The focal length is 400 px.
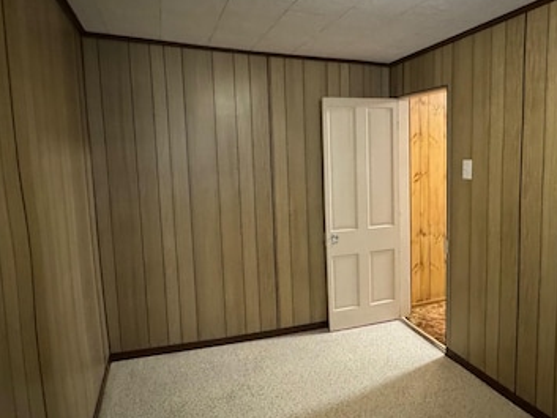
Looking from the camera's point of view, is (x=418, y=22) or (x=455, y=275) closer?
(x=418, y=22)

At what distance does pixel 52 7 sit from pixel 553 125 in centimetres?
272

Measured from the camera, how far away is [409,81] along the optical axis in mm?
3293

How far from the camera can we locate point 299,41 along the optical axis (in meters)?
2.95

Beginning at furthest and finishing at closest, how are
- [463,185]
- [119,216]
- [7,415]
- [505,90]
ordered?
[119,216], [463,185], [505,90], [7,415]

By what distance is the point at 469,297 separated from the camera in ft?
9.03

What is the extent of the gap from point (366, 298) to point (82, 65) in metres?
2.94

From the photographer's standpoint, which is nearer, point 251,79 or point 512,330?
point 512,330

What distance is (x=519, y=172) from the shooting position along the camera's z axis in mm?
2226

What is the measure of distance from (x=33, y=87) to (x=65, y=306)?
1.00 metres

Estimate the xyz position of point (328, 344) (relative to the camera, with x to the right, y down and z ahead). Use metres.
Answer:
(0.46, 1.14, 3.38)

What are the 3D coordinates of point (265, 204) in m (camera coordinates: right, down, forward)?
(-0.07, -0.05, 3.49)

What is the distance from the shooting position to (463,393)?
2.53 meters

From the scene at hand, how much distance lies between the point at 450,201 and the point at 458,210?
0.39 feet

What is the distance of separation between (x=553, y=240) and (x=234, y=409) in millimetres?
2176

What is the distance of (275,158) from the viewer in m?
3.46

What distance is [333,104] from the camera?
3381mm

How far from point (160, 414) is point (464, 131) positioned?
2.73 m

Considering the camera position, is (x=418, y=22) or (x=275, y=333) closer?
(x=418, y=22)

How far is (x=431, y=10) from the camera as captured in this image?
7.21 ft

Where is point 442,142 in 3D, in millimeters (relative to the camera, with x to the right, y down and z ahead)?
(1806, -724, 4073)

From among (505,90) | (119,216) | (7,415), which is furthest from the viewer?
(119,216)

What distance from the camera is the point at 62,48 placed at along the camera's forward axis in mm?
2424
